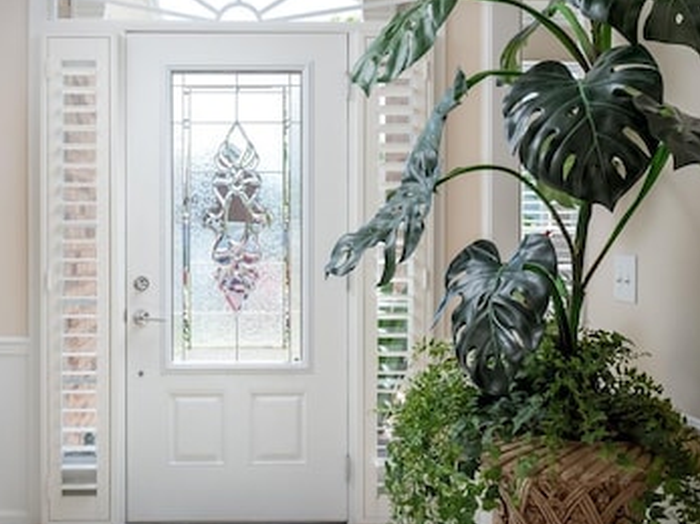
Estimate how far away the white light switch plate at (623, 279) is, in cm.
212.3
